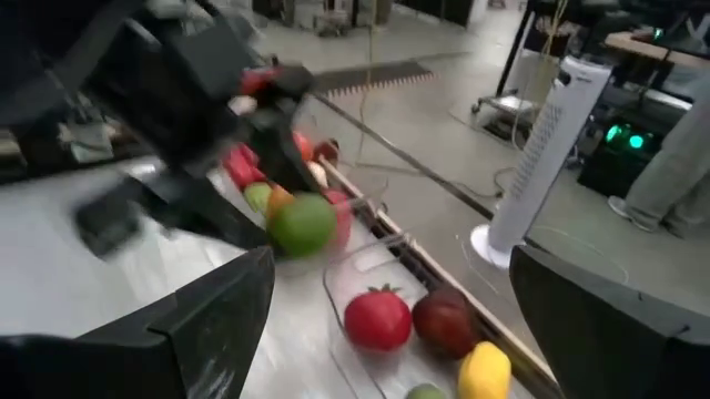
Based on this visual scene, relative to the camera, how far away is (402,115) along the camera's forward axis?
3.086 meters

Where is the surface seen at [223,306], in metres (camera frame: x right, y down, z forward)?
(-0.029, 0.022, 0.075)

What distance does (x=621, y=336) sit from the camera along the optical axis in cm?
6.6

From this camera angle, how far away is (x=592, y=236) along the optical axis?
2.033m

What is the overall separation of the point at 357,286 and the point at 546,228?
1.909 meters

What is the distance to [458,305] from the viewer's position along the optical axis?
369 mm

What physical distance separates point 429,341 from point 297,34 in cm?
507.3

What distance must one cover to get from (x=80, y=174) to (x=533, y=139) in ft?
4.930

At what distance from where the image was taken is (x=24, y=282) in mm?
410

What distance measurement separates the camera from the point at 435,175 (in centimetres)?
236.8

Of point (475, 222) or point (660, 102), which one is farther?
point (660, 102)

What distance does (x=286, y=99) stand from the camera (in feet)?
0.900

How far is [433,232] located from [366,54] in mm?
3149

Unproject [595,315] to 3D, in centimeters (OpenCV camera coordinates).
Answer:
(4.8, 2.3, 7.2)

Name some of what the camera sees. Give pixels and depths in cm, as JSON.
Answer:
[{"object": "red tomato", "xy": [377, 316], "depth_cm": 35.9}]

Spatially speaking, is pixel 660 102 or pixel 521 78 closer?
pixel 660 102

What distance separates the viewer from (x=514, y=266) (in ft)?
0.343

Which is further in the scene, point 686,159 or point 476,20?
point 476,20
